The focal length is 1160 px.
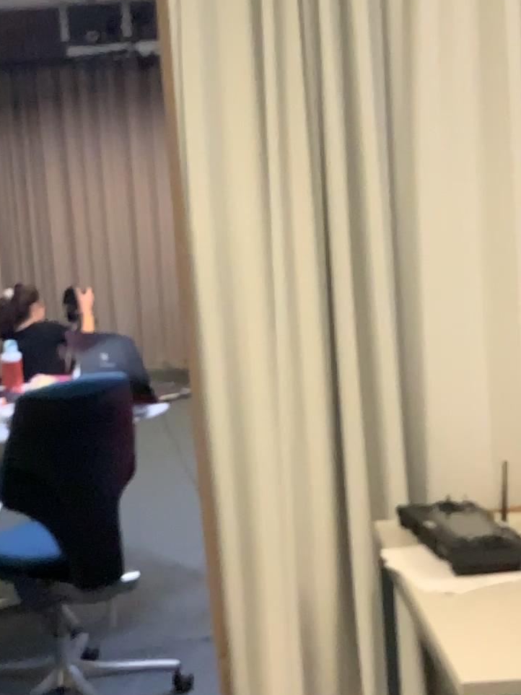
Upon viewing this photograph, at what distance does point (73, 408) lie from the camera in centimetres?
303

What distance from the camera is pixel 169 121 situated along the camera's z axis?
2579 mm

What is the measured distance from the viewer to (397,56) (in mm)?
2607

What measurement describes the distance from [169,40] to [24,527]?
56.0 inches

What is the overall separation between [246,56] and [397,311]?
67 centimetres

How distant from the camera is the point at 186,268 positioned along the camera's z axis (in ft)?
8.52

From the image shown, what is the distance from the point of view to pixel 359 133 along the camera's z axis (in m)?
2.61

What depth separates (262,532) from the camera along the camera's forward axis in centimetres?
273

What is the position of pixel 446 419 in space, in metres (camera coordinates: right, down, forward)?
(0.43, 0.17, 2.72)

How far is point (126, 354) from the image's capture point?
3.46 meters

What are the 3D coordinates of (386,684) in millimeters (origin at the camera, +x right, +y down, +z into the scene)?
(290, 780, 2753)

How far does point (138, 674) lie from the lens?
3498 millimetres

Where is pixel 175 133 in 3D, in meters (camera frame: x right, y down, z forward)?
(-0.19, -0.48, 2.57)

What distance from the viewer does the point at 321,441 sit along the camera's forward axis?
2693mm
